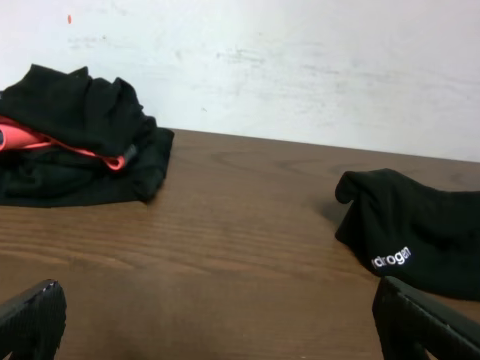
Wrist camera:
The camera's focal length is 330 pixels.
Name the horizontal direction in the image that the garment at <441, 239> should be moved to align with the gripper.
Answer:
left
What should the robot do to move the white logo at <381, 261> to where the garment at <441, 239> is? Give the distances along the camera's left/right, up/down and forward/back.
Answer:
69 millimetres right, then 22 millimetres up, then 7 millimetres forward
